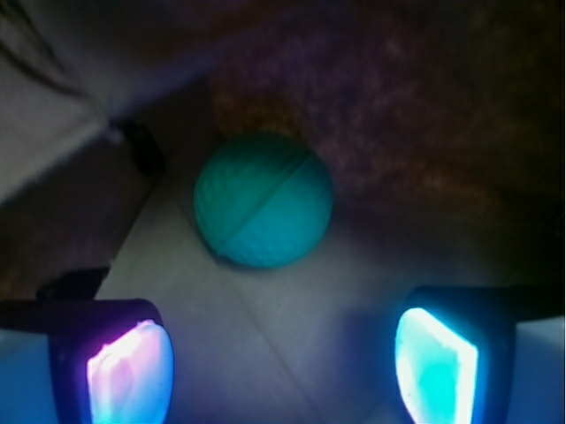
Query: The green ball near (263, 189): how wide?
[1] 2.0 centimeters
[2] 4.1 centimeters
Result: 2
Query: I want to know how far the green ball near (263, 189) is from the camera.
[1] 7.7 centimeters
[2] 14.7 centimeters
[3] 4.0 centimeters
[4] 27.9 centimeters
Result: 1
